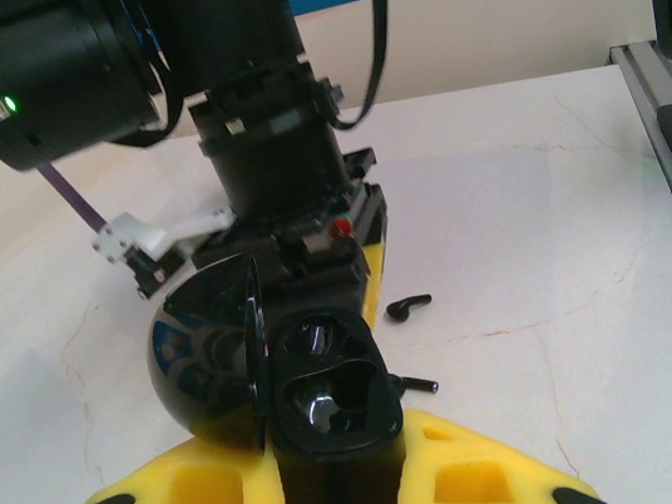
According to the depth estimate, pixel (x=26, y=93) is 17 cm from the camera.
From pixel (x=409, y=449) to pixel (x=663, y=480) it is 20 cm.
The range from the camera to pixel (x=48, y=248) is 60 cm.
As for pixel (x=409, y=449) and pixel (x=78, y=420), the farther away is pixel (x=78, y=420).
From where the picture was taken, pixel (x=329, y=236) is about 19 cm away.
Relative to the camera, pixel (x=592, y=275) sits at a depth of 32 cm.
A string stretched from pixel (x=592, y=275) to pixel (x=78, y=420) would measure 36 cm.
